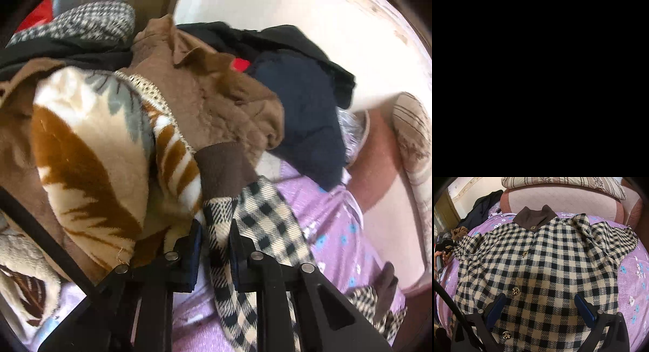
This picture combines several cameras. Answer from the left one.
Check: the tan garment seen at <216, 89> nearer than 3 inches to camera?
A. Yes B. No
B
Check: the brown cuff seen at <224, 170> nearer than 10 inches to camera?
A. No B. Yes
B
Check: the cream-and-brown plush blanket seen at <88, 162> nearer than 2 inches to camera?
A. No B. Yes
A
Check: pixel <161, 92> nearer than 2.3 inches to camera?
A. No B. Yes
A
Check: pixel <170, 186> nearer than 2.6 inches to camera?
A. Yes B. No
B
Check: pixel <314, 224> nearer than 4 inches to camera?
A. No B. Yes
A
